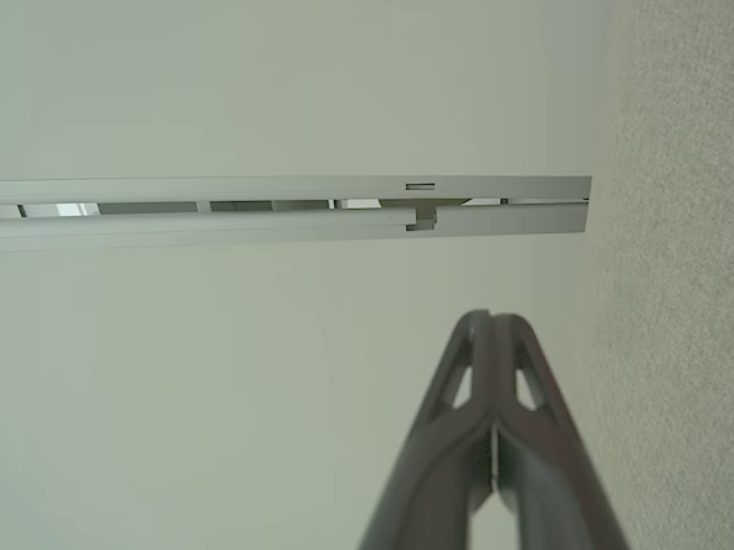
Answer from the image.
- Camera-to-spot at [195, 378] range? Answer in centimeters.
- 86 cm.
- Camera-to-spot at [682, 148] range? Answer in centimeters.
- 25 cm.
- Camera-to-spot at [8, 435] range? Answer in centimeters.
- 93 cm.
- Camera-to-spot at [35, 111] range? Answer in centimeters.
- 72 cm.
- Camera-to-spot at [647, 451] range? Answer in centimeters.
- 28 cm.
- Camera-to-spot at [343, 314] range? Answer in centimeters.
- 81 cm.
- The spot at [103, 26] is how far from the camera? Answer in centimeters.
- 67 cm.
